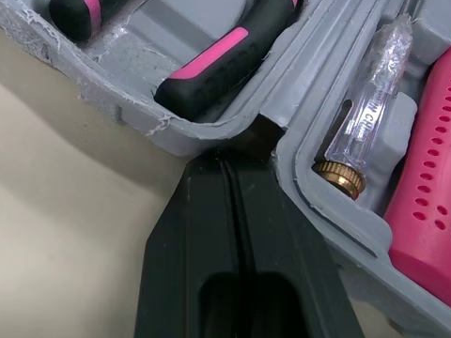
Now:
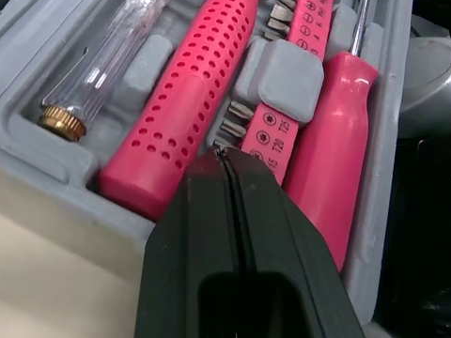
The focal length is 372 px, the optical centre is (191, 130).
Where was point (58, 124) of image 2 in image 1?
[341, 180]
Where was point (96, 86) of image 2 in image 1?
[359, 143]
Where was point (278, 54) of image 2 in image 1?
out of view
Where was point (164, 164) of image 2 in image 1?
out of view
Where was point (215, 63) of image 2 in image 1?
out of view
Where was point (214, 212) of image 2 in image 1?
on the gripper
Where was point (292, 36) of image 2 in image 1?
out of view
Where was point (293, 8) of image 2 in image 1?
out of view
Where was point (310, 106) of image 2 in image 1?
out of view
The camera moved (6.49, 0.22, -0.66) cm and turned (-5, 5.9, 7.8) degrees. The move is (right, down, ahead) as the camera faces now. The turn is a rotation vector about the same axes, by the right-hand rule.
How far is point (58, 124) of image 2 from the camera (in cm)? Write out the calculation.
In image 1: (341, 180)
Lens distortion: small
With the camera's turn undone = (341, 180) rotated by (5, -5.9, -7.8) degrees = (300, 129)
Parallax in x = 300 - 58 = 242 px
Pixels from centre = 300 - 191 = 109 px
Depth = (focal length * move right - pixels from centre * move ahead) / parallax = (372 * 6.49 - 109 * (-0.66)) / 242 = (2414.28 - (-71.94)) / 242 = 2486.22 / 242 = 10.3 cm
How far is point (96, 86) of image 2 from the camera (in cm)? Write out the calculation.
In image 1: (359, 143)
Lens distortion: small
With the camera's turn undone = (359, 143) rotated by (5, -5.9, -7.8) degrees = (313, 91)
Parallax in x = 313 - 96 = 217 px
Pixels from centre = 313 - 191 = 122 px
Depth = (focal length * move right - pixels from centre * move ahead) / parallax = (372 * 6.49 - 122 * (-0.66)) / 217 = (2414.28 - (-80.52)) / 217 = 2494.8 / 217 = 11.5 cm
